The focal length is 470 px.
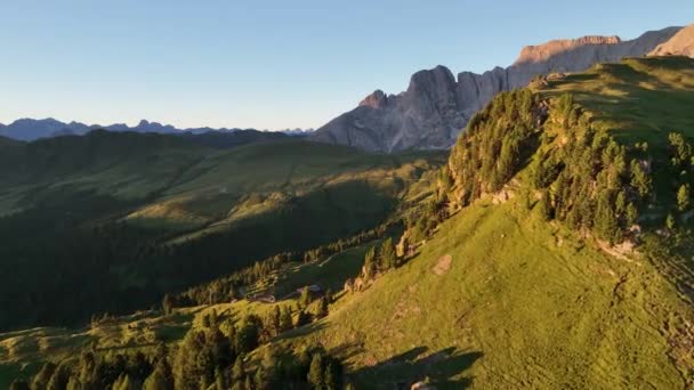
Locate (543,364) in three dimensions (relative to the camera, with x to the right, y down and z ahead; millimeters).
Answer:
(31697, 27287, 76188)

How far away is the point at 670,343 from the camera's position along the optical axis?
234ft

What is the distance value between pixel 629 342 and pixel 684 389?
9541 millimetres

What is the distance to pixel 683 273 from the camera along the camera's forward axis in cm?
7825

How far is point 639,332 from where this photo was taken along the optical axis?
244ft

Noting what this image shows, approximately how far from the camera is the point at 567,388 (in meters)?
71.1

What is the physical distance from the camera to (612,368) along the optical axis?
71500 millimetres

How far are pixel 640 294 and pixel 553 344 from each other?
16.6m

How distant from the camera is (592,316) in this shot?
79312 mm

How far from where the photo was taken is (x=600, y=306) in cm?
7988

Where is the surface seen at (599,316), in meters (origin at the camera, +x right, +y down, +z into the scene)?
(42.07, 20.23, 78.75)

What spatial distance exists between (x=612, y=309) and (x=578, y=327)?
6.29m

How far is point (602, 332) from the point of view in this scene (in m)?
76.7

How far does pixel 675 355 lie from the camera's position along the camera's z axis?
229ft

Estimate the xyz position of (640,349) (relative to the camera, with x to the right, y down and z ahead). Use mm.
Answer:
(44909, 23632, 72312)

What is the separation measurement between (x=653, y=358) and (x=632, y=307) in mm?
9248

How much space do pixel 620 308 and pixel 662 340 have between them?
24.9 ft

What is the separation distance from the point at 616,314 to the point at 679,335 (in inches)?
344
